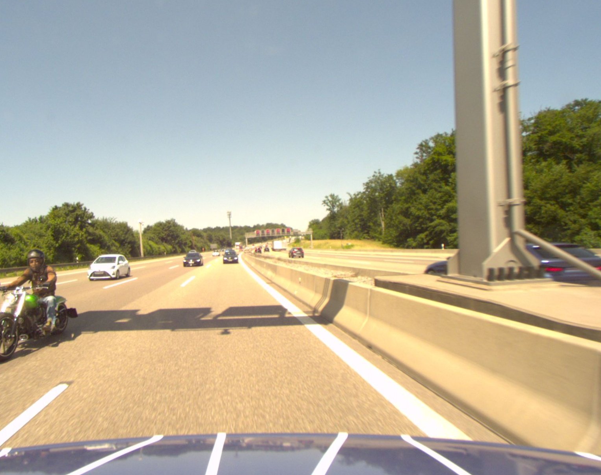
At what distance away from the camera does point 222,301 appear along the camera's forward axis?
1143 centimetres

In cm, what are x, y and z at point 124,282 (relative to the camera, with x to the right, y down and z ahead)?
(-986, 248, 1819)

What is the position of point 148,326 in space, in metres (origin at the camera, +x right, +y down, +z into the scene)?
(-3.46, 2.01, 7.46)

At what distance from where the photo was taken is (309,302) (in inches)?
376

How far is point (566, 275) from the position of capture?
4575 mm

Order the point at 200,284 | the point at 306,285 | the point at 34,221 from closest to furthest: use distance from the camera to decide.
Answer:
1. the point at 306,285
2. the point at 200,284
3. the point at 34,221

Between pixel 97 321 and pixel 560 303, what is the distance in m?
8.41

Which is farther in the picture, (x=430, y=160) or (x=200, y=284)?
(x=430, y=160)

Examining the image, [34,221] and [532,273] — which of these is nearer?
[532,273]

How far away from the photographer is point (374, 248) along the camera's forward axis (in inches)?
2509

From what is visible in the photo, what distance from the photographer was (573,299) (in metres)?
4.77

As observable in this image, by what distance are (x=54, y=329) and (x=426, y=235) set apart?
269ft

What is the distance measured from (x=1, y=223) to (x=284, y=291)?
124 ft

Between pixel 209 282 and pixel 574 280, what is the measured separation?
15570mm

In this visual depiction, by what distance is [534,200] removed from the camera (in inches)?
2112

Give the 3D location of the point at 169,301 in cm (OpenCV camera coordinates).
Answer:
(-443, 213, 1124)

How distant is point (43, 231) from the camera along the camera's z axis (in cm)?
3958

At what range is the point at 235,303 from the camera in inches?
427

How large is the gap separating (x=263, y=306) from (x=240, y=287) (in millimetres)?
5009

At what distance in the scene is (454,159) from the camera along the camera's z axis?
83051 millimetres

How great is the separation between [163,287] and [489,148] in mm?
76097

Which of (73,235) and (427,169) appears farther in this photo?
(427,169)

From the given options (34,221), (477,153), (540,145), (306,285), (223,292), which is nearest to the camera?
(306,285)
